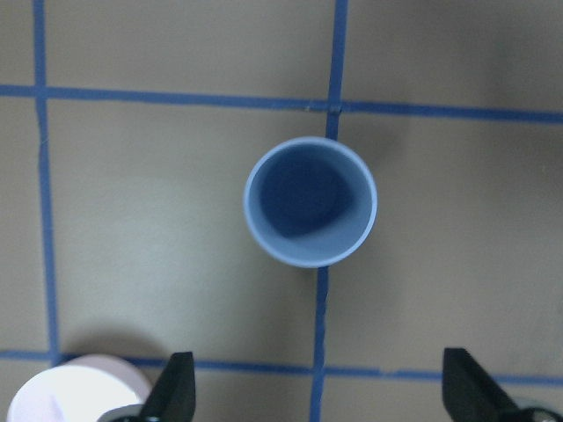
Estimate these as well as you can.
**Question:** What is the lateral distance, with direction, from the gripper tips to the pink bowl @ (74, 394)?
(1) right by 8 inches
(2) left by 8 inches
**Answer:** 2

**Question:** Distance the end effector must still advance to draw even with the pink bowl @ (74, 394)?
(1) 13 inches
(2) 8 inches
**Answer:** 2

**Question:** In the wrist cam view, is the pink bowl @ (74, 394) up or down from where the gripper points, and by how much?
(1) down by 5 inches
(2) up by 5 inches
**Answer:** 1

